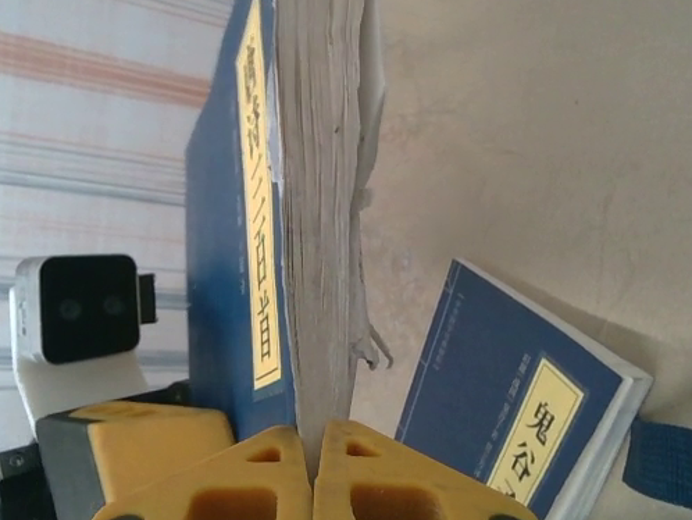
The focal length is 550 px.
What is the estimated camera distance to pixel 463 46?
345 mm

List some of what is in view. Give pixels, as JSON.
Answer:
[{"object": "cover", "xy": [227, 202]}]

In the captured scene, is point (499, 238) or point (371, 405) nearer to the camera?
point (499, 238)

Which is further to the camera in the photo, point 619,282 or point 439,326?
point 439,326

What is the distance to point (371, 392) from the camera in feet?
1.330

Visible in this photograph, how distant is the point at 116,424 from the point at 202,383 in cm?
4.5

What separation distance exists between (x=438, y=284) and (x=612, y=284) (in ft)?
0.393

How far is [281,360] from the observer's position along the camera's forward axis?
101 millimetres

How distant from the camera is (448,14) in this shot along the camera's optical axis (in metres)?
0.362

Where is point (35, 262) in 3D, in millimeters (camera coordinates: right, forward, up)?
(-121, 205, -1)

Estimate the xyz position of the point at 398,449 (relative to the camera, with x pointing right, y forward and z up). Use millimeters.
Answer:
(8, 82, -28)

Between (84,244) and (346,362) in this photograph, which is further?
(84,244)

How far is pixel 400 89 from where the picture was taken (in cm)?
40.4

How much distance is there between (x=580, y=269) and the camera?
25.7 centimetres

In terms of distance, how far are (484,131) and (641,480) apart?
19.8cm

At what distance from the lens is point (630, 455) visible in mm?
210

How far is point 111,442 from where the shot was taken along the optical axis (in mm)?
147
